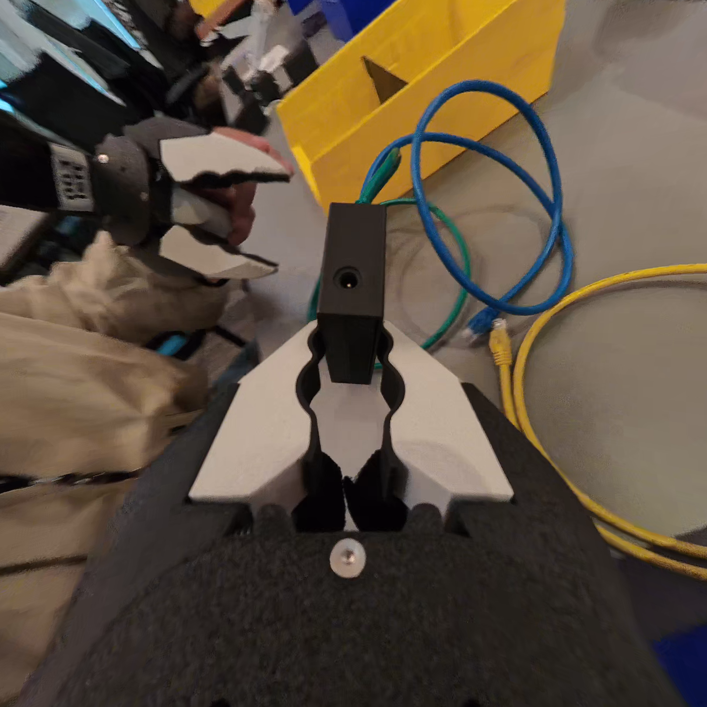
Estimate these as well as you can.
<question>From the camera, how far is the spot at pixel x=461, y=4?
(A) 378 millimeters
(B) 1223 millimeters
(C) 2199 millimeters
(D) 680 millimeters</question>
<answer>A</answer>
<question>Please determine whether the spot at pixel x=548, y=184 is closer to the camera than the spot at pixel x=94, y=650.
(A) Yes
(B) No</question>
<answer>B</answer>
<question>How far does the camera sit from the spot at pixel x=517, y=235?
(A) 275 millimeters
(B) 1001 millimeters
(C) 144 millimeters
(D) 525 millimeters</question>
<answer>A</answer>
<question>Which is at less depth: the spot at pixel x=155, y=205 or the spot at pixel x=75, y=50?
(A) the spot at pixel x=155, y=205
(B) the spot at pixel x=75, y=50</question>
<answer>A</answer>
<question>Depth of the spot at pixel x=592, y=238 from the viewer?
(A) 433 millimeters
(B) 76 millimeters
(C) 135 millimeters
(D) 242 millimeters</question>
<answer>D</answer>
